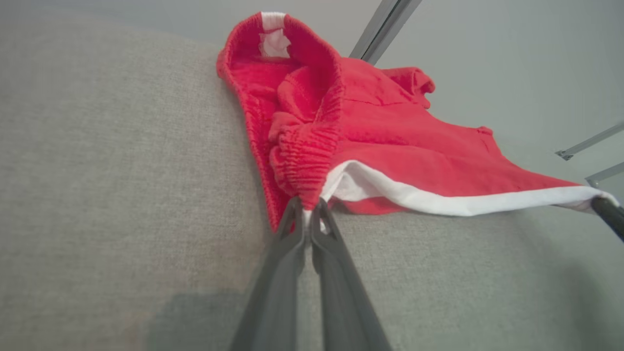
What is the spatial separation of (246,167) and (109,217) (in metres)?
0.065

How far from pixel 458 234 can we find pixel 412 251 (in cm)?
5.1

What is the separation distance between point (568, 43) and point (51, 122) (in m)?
0.899

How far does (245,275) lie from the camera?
4.18 inches

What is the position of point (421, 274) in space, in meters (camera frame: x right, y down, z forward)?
(0.070, 0.059, 0.154)

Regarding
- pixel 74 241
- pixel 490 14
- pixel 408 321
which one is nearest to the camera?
pixel 74 241

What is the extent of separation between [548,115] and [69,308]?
1.114 m

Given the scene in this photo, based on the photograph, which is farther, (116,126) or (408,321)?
(408,321)

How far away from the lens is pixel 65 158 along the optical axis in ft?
0.315

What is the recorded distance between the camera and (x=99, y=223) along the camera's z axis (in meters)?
0.091

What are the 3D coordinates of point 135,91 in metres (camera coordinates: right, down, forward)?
(-0.100, -0.051, 0.128)

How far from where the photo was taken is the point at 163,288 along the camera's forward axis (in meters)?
0.090

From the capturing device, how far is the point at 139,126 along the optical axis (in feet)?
0.389

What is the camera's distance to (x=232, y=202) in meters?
0.120

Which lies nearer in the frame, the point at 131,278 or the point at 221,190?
the point at 131,278

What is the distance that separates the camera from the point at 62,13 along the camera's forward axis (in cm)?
13.5

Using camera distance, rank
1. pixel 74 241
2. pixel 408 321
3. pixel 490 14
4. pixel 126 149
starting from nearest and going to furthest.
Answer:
pixel 74 241 < pixel 126 149 < pixel 408 321 < pixel 490 14

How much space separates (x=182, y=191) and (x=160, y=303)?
4.9 centimetres

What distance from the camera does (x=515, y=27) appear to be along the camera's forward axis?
0.483 metres

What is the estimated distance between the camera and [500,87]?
630mm

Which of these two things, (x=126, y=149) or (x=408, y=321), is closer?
(x=126, y=149)

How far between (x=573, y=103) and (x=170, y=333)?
1109 millimetres

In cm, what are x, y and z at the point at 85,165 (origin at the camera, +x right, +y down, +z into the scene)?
(-10.0, -0.8, 9.8)
